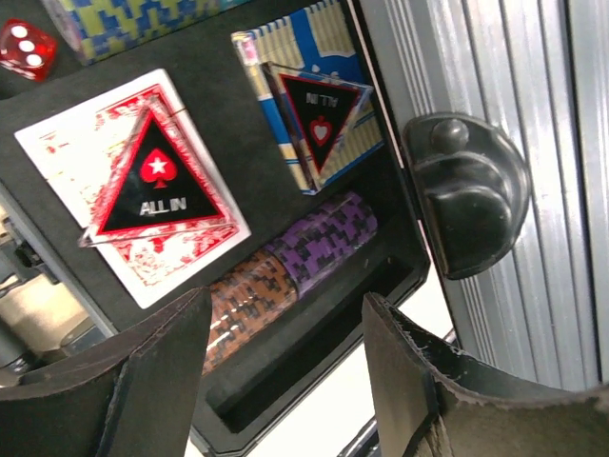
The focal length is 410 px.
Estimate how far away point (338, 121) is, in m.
0.229
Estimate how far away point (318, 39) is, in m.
0.221
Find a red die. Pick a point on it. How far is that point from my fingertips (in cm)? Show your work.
Where the fingertips would meet: at (286, 298), depth: about 14.8 cm
Red die: at (25, 45), depth: about 16.1 cm
Forward = object depth - fingertip depth = 16.1 - 14.8 = 1.3 cm
Right of the fingertips: about -10.4 cm
Down from the fingertips: about -9.8 cm
Distance = sqrt(forward^2 + right^2 + down^2) = sqrt(1.3^2 + (-10.4)^2 + (-9.8)^2) = 14.3 cm
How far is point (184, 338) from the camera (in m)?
0.114
